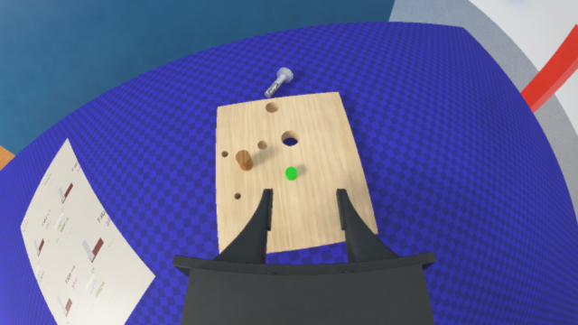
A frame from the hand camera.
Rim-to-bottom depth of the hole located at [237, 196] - 1.2 cm
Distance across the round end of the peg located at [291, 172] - 1.0 cm
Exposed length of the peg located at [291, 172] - 0.7 cm
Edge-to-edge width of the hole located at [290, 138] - 1.7 cm
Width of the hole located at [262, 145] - 1.0 cm
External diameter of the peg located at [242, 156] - 1.2 cm
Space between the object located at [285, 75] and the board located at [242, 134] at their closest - 0.6 cm
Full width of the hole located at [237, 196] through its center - 0.6 cm
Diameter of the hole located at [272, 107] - 1.4 cm
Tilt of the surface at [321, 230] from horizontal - 0 deg
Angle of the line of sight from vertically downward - 24 deg
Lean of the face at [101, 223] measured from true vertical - 90 deg
